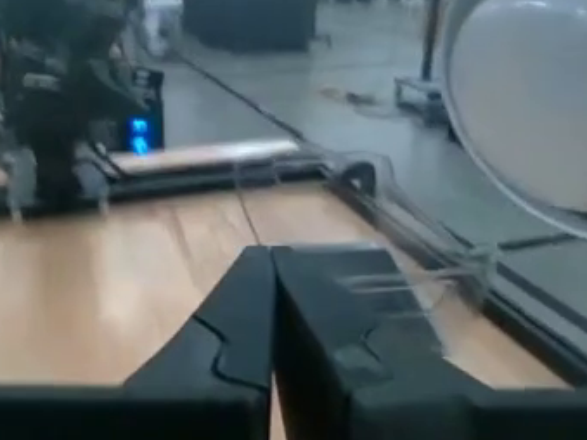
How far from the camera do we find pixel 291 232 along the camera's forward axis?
2.211 ft

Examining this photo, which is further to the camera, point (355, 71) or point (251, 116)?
point (355, 71)

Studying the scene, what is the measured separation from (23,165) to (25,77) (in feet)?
0.692

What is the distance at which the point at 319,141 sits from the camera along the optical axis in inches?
143.15

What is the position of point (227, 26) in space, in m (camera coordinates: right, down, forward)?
(-0.574, -1.672, 4.740)

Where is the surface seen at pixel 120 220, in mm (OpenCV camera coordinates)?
(-214, 1, 673)

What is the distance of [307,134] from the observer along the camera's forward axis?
375.2 cm

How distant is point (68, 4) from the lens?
0.525 m

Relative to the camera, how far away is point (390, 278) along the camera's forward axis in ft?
1.912

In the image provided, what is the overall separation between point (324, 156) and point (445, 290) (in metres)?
0.332

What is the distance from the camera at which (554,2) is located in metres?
0.201

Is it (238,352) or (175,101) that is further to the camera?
(175,101)

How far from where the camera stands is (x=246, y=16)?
15.552 feet

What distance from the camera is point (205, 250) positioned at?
626mm

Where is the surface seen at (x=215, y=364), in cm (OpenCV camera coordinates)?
(-0.9, 1.6, 6.2)

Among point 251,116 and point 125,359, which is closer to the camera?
point 125,359

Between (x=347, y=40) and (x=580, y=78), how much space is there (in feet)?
16.636

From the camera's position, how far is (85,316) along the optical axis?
1.648 feet

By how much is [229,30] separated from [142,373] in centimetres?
500.9

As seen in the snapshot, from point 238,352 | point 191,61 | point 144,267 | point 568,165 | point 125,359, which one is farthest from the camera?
point 191,61

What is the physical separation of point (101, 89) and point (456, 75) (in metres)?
0.383

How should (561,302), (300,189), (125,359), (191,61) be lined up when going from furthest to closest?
(191,61) → (561,302) → (300,189) → (125,359)

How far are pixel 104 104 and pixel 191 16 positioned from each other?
4.461 m
